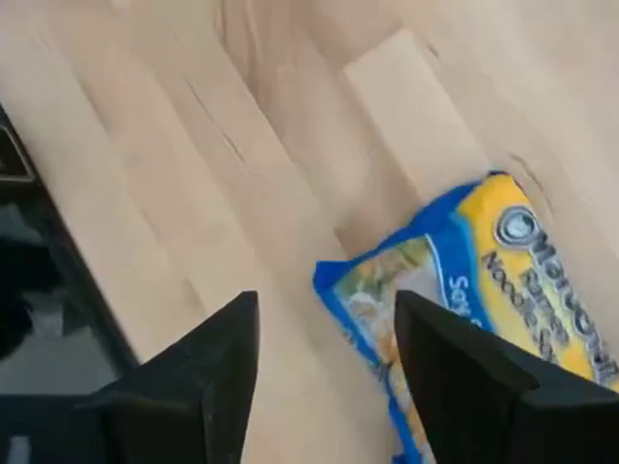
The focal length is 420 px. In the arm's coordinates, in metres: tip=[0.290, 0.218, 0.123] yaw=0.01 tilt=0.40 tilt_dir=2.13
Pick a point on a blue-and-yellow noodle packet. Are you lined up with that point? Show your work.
Blue-and-yellow noodle packet: pixel (489, 303)
Spot straight below the gripper: (357, 266)
Error right in the picture ≈ 0.062 m
Error up in the picture ≈ -0.016 m
Picture right, in the arm's axes = (cos(yaw), sin(yaw)) = (cos(0.01), sin(0.01)) = (1.000, 0.010)
Picture up, in the arm's axes = (-sin(yaw), cos(yaw)) = (-0.010, 1.000)
Move = error right × picture right + error up × picture up = 0.062 × (1.000, 0.010) + (-0.016) × (-0.010, 1.000) = (0.062, -0.015) m
Goal = tip + move = (0.290, 0.218) + (0.062, -0.015) = (0.352, 0.203) m
Distance to move = √(0.062² + (-0.015)²) = 0.064 m
Lined up (within 0.02 m)? 0.064 ≥ 0.02, so no
